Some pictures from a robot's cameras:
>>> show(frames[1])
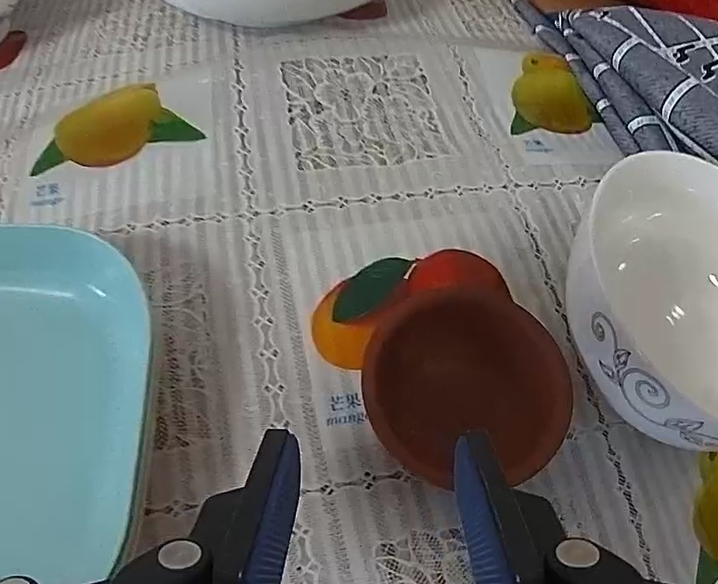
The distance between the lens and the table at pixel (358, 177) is 259 mm.
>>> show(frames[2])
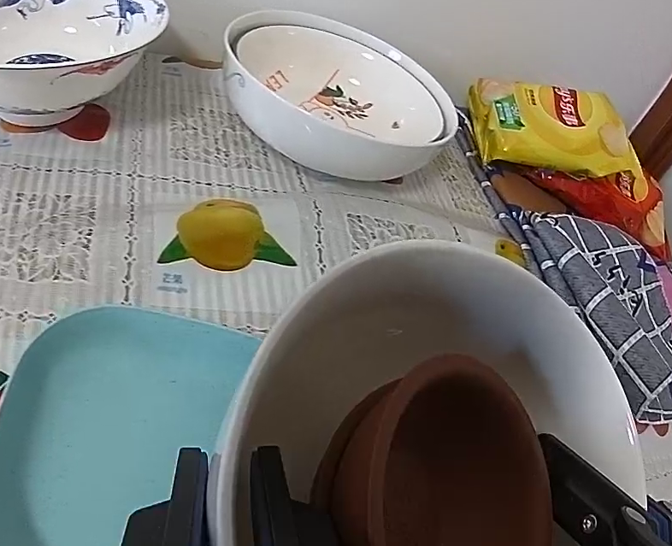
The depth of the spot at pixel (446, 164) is 496 mm.
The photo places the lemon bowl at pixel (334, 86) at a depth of 469 mm.
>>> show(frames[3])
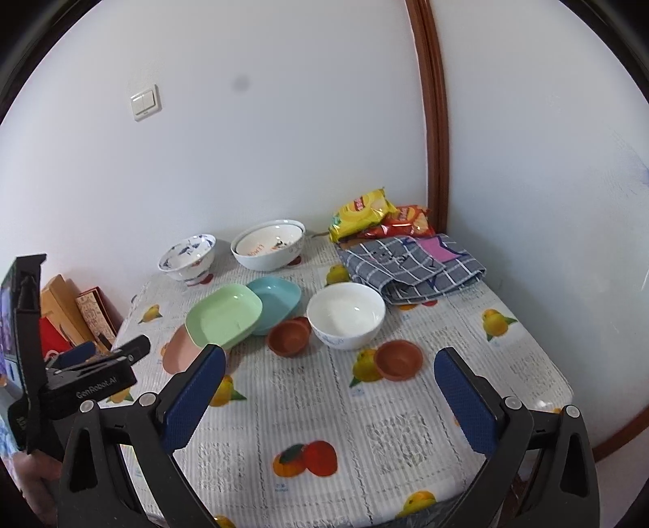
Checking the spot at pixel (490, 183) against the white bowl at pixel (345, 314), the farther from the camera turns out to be the spot at pixel (490, 183).
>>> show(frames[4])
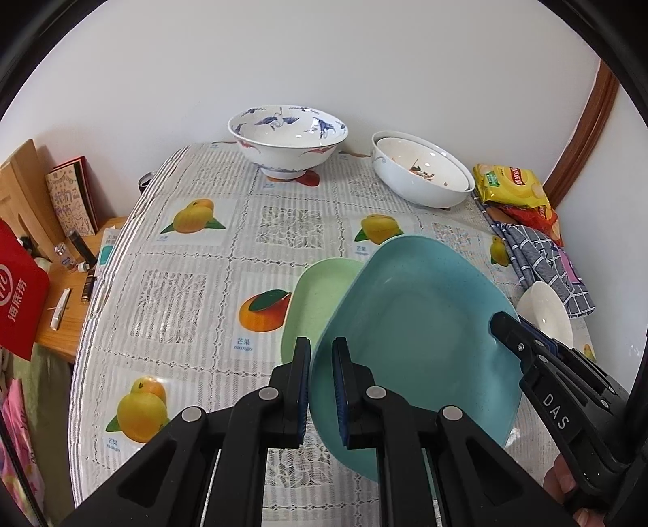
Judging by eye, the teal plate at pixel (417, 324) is 149 mm from the camera.
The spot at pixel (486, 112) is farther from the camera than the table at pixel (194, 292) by 125 mm.
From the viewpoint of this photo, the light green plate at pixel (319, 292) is 239 mm away.
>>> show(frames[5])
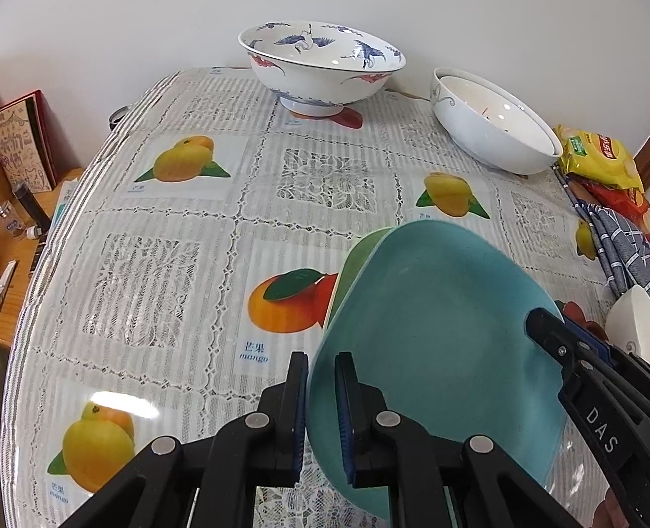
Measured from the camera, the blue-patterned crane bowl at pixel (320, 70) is 222 mm away.
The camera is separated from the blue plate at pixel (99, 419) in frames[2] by 214 mm.
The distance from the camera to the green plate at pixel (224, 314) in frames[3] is 442 mm.
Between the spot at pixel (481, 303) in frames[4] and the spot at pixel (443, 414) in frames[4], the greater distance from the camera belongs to the spot at pixel (481, 303) in frames[4].
